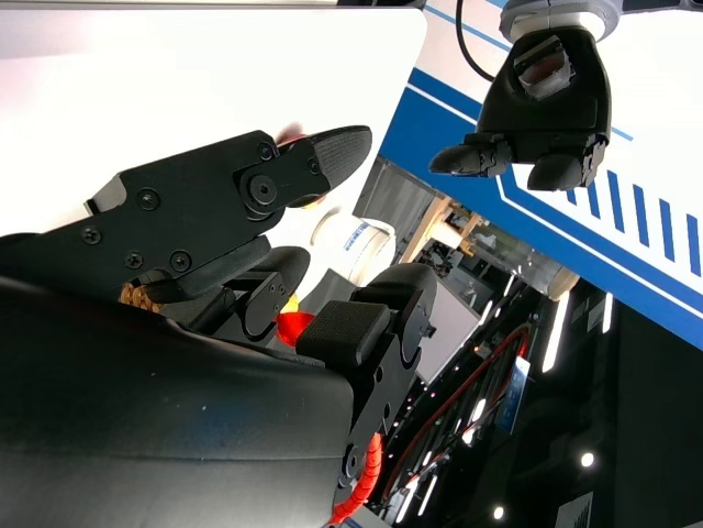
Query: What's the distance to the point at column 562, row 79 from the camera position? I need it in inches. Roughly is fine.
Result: approx. 12 inches
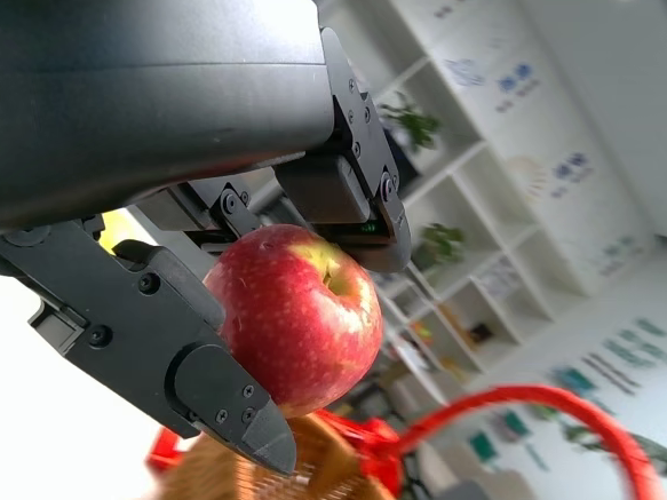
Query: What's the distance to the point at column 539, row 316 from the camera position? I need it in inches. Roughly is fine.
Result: approx. 155 inches
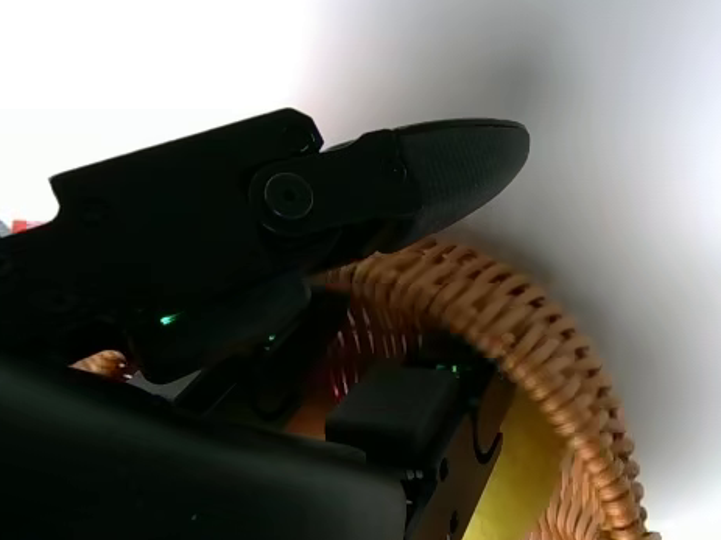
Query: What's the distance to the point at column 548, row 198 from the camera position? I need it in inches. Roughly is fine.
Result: approx. 7 inches
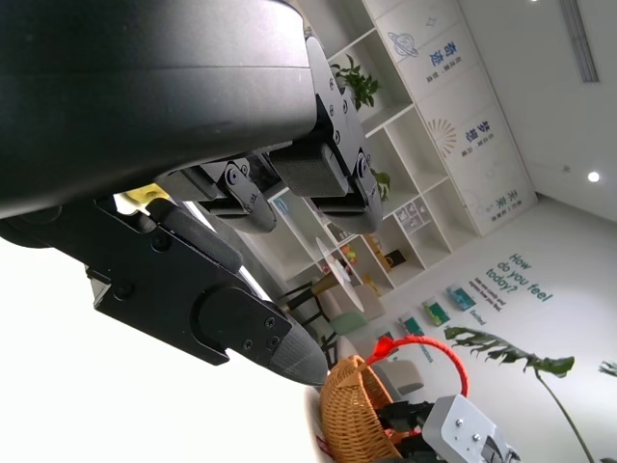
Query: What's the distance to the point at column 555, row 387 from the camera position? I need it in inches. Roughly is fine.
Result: approx. 99 inches
